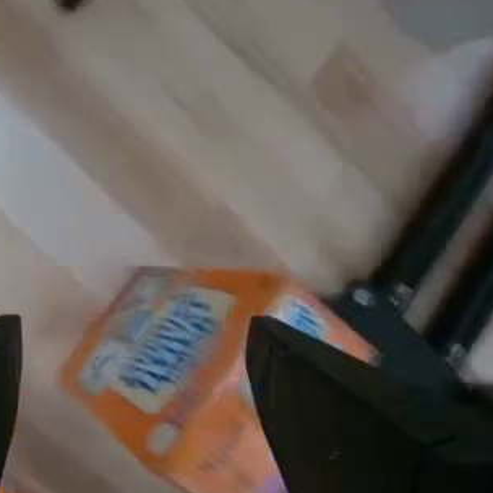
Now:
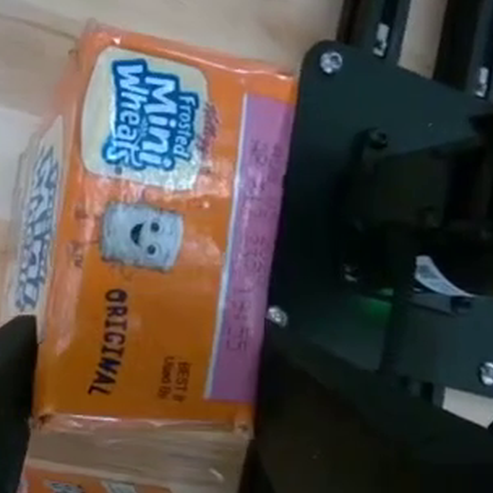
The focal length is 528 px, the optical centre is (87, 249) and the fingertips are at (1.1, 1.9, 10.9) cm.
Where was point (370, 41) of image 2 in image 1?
[390, 290]
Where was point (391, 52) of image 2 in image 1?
[403, 305]
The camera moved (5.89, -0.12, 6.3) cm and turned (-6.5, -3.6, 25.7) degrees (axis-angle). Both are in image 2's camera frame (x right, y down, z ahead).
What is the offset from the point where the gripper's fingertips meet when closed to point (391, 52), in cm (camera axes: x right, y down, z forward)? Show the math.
Same point in image 1: (403, 305)
Lens distortion: small
With the camera's turn undone = (403, 305) rotated by (6.5, 3.6, -25.7) degrees = (431, 91)
Shift in x = 431 − 391 = 40 px
Pixels from centre = 431 − 87 = 344 px
Depth = (focal length × move right − pixels from centre × move ahead) / shift = (528 × 5.89 − 344 × 6.3) / 40 = (3109.92 − 2167.2) / 40 = 942.72 / 40 = 23.6 cm
Right of the camera ≈ 13.8 cm
Down from the camera ≈ -8.9 cm
Offset = (right, down, depth) − fingertips = (13.8, -8.9, 23.6) − (1.1, 1.9, 10.9) = (12.7, -10.8, 12.7) cm
Is that point where the fingertips would close? no
